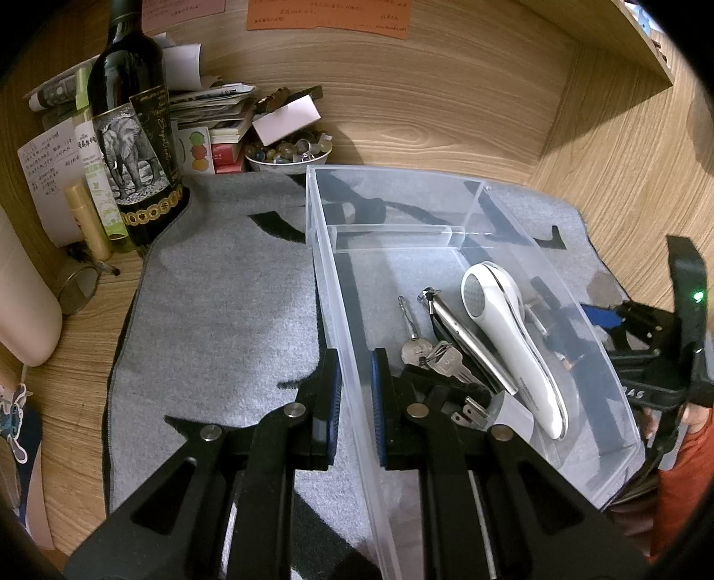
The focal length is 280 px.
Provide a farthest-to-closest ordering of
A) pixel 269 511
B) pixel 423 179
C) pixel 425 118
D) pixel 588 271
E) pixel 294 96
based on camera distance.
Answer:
pixel 425 118, pixel 588 271, pixel 294 96, pixel 423 179, pixel 269 511

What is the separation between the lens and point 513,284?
0.183 m

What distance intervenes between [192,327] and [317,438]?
14.9cm

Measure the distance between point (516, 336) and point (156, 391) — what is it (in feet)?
0.803

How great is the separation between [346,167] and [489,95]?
329 millimetres

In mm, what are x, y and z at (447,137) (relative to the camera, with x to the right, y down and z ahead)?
(144, -240, 371)

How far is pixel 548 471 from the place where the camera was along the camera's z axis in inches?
1.76

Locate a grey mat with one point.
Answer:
[214,312]

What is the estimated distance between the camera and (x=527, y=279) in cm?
18.1

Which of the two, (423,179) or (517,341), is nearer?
(517,341)

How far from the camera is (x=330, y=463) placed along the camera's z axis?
0.065 metres

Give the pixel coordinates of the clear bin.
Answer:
(321, 250)

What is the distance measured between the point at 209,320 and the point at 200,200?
0.133 metres

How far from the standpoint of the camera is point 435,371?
0.163 metres

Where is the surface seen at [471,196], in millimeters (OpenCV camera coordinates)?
(105, -85, 225)

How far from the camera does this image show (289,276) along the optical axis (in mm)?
212

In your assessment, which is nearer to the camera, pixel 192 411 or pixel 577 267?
pixel 192 411

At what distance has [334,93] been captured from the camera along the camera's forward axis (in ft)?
0.972

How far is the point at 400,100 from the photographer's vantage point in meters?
0.318
